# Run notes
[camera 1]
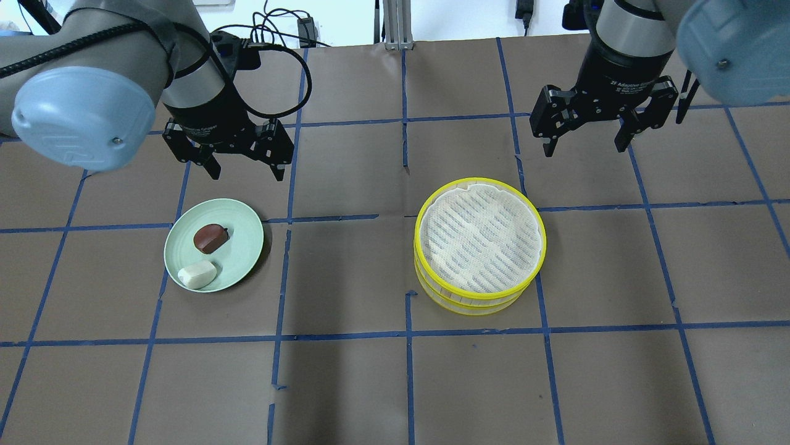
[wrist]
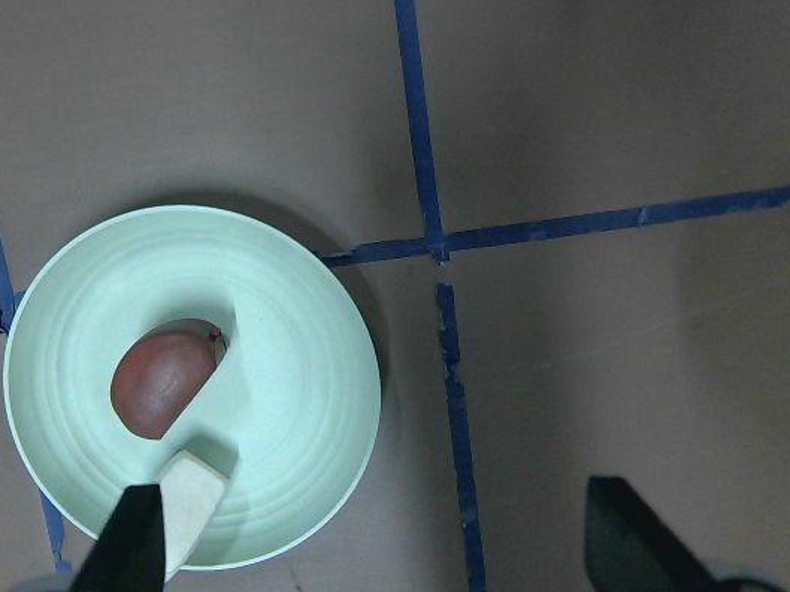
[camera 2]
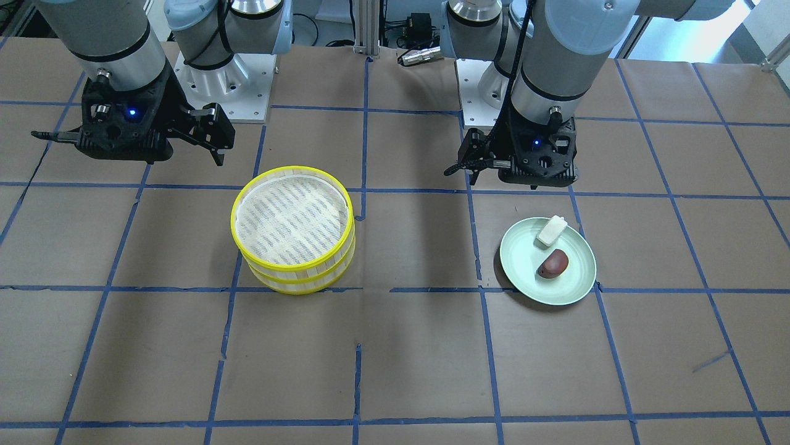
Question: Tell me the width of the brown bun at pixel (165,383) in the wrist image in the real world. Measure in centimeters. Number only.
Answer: 4.2

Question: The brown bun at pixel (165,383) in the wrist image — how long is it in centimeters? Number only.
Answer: 6.8

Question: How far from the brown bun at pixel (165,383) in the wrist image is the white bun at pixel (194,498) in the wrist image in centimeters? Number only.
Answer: 7.7

